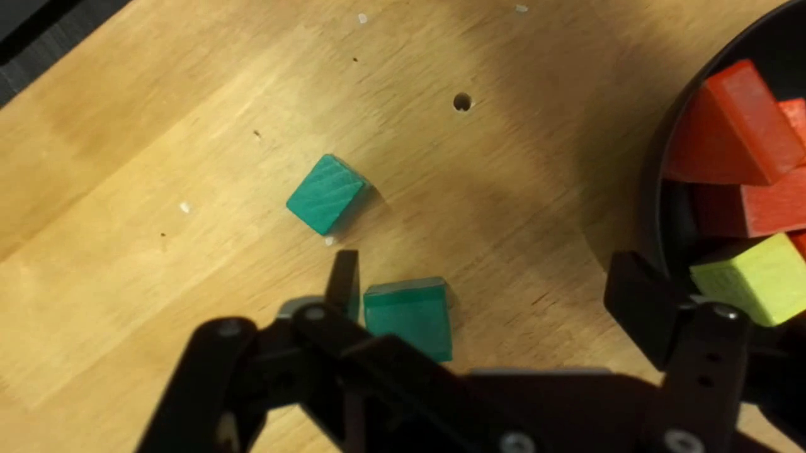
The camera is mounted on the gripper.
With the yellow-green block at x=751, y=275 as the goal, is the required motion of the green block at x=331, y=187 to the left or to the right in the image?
right
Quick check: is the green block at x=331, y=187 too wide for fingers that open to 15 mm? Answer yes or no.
yes
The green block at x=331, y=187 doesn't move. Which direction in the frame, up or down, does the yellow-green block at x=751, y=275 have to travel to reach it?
up
